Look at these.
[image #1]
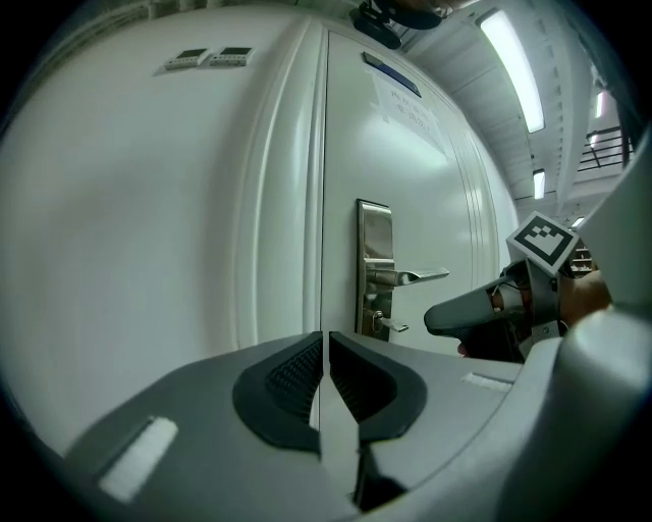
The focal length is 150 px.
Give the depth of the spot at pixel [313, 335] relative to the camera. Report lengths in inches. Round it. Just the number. 4
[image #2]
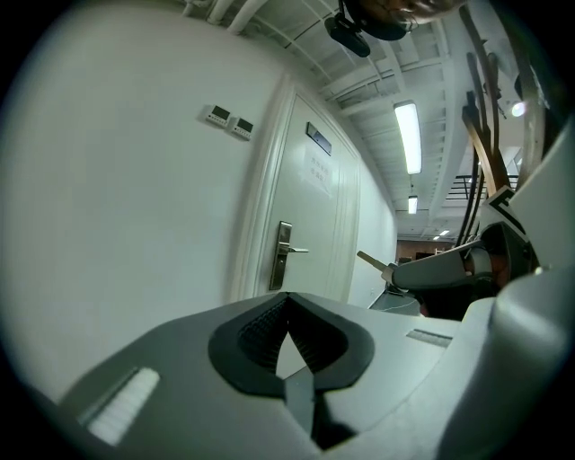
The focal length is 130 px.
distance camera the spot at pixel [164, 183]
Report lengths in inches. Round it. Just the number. 12
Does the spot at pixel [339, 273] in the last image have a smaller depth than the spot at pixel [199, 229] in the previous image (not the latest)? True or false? false
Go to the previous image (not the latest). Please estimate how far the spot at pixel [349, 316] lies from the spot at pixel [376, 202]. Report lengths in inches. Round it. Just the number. 8
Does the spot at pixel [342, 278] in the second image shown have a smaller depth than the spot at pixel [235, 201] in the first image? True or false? false
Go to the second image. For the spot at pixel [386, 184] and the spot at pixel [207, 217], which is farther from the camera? spot at pixel [386, 184]
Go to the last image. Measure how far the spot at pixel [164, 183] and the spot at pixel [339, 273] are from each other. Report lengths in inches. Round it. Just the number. 47
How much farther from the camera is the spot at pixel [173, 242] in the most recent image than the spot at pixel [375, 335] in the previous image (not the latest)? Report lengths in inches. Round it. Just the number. 4
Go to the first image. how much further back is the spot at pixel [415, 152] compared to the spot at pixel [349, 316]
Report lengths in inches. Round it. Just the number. 3
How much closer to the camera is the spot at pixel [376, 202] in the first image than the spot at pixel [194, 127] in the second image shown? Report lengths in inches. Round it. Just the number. 4
